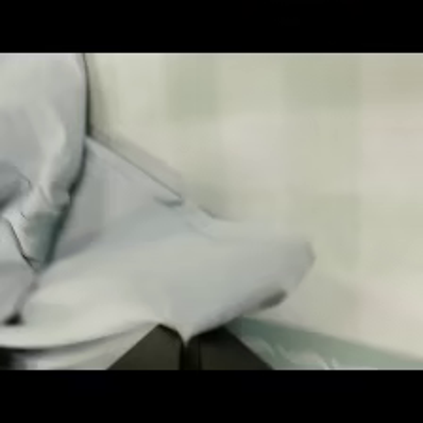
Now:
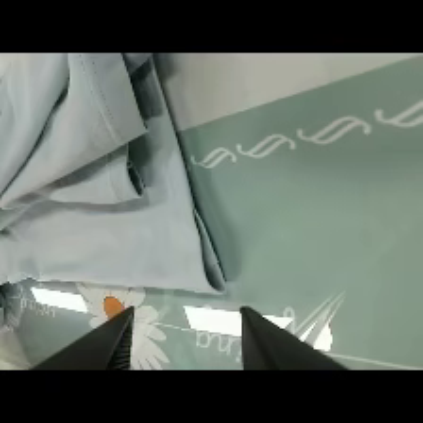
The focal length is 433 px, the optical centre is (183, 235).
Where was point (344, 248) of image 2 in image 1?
out of view
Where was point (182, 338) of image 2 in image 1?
out of view
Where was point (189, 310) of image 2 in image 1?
out of view
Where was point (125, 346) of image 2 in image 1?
on the gripper
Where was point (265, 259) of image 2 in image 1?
out of view
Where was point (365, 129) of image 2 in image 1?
out of view
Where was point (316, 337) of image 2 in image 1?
out of view
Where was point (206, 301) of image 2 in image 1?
out of view
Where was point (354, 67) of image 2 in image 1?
out of view
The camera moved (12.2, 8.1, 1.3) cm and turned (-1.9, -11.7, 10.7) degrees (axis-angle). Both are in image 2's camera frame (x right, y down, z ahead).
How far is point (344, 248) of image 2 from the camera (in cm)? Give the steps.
Same point in image 1: out of view, so can't triangulate
Estimated depth: about 21.0 cm
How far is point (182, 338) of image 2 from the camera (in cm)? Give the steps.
Same point in image 1: out of view, so can't triangulate
Estimated depth: about 33.8 cm
